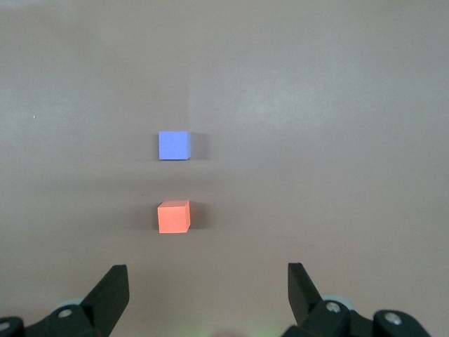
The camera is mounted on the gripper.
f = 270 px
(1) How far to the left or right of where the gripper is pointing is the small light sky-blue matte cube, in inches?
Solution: Left: 3.9 inches
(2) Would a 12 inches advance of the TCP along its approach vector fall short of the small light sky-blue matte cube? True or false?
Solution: True
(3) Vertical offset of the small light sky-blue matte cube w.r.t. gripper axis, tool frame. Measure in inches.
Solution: Up: 2.7 inches
